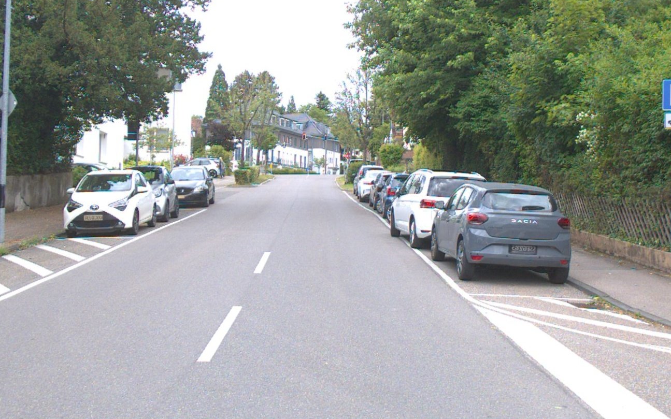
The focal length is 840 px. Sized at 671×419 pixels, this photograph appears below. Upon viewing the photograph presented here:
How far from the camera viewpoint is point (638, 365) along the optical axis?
25.1ft

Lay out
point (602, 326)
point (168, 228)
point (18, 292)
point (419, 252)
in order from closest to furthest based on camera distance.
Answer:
1. point (602, 326)
2. point (18, 292)
3. point (419, 252)
4. point (168, 228)

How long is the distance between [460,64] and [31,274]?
17.4 metres

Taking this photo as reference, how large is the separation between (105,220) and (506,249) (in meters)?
9.90

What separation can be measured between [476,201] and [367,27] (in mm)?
20447

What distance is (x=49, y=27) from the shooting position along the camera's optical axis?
2225cm

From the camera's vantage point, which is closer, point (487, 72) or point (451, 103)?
point (487, 72)

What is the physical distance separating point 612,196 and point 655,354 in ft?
30.4

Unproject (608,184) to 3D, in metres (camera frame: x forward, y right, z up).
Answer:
(17.19, 5.61, 0.50)

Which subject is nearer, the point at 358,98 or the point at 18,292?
the point at 18,292

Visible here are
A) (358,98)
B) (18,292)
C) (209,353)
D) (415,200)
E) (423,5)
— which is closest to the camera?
(209,353)

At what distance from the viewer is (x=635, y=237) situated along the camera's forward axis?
15976 mm

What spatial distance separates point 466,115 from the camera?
90.9 feet

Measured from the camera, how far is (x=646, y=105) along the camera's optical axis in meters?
14.5

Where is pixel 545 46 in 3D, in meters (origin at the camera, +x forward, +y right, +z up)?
(19.79, 5.01, 3.69)

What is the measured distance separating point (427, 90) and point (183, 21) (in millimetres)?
9023

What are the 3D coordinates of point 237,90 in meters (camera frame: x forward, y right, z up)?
(55.10, -6.50, 7.51)

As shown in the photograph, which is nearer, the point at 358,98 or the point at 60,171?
the point at 60,171

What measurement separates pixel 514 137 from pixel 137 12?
11.9 m

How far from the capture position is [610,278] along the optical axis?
1330 centimetres

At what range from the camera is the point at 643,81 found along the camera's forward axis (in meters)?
14.0

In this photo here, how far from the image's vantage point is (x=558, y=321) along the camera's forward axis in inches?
394

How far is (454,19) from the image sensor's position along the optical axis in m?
27.4
